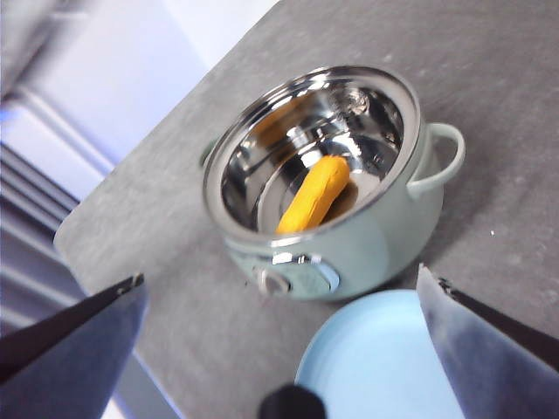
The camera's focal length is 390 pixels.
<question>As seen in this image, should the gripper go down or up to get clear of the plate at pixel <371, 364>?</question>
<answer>up</answer>
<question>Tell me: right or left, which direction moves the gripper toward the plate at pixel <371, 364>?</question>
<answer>right</answer>
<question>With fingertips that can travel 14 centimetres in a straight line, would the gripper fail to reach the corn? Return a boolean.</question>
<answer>true</answer>
